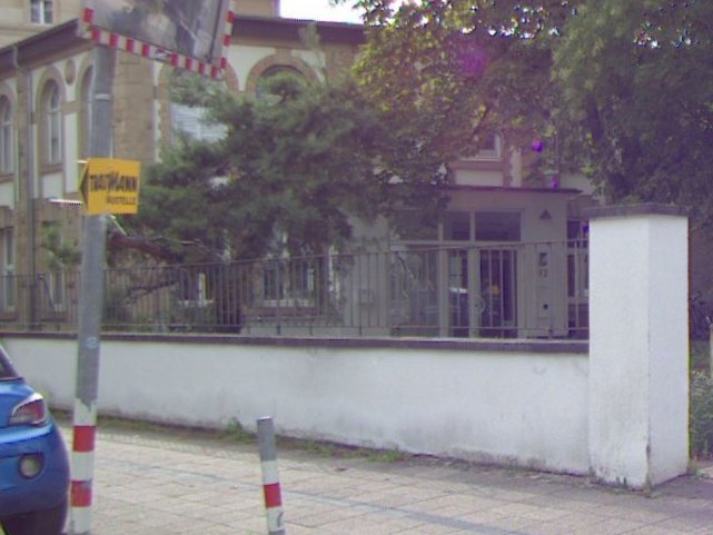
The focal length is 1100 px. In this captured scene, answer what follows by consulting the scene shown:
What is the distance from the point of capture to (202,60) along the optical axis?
193 inches

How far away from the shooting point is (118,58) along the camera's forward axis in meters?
4.20

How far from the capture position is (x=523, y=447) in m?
8.40

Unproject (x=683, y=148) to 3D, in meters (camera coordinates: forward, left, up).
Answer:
(15.93, -4.86, 1.75)

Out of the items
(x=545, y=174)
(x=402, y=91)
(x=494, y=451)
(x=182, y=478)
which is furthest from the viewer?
(x=545, y=174)

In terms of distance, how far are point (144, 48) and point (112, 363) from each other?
9.87 m

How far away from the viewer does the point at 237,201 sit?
21.8 metres

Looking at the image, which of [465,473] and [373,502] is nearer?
[373,502]

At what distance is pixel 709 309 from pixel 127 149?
50.8ft

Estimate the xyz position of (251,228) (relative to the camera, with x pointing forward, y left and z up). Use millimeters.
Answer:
(21168, 1776, 681)

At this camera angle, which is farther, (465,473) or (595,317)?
(465,473)

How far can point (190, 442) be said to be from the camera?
12347 millimetres

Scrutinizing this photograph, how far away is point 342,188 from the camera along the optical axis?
2096 centimetres

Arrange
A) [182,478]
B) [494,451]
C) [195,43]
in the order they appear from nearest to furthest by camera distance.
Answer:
[195,43] < [494,451] < [182,478]

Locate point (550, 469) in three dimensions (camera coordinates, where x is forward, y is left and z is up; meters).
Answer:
(8.20, -1.44, -1.47)

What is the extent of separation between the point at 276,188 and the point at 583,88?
7.85 m

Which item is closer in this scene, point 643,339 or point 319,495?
point 643,339

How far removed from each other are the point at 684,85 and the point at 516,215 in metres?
12.8

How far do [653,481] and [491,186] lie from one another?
1960 centimetres

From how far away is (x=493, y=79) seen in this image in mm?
19494

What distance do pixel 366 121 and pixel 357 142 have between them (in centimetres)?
74

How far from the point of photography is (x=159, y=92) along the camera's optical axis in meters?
4.57

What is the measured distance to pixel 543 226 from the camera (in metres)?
27.1
